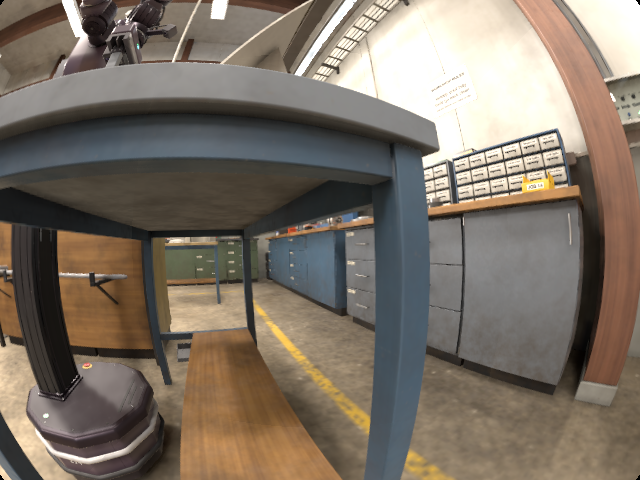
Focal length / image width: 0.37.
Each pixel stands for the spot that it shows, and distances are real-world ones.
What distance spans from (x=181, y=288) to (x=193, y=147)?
451.0 cm

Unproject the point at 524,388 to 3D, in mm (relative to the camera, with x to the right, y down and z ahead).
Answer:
(973, 707, 680)

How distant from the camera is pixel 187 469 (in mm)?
252

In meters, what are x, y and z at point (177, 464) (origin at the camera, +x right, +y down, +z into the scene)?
(-0.475, 0.749, 0.438)

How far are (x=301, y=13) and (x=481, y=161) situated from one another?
1473mm

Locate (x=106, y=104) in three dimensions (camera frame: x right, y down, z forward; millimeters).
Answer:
(-135, -86, 90)

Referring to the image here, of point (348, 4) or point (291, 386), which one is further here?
point (348, 4)

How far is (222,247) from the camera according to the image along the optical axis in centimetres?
438.6

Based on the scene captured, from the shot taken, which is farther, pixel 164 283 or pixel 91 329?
pixel 164 283

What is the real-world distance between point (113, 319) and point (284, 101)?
5.367 feet

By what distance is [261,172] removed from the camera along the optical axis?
0.173m

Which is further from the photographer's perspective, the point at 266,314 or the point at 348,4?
the point at 348,4

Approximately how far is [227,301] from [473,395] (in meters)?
2.942

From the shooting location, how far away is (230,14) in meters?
3.834

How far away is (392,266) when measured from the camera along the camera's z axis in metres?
0.205

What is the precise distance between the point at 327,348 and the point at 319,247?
1.220m

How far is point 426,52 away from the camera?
1.748 m

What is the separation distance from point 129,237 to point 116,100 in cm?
82.7

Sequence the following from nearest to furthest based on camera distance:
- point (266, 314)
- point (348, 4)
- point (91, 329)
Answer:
point (91, 329)
point (266, 314)
point (348, 4)

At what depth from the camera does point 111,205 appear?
35.3 cm

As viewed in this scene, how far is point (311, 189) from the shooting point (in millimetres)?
385

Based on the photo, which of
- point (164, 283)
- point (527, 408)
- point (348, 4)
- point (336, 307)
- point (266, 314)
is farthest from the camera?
point (348, 4)

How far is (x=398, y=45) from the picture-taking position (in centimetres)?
206.8
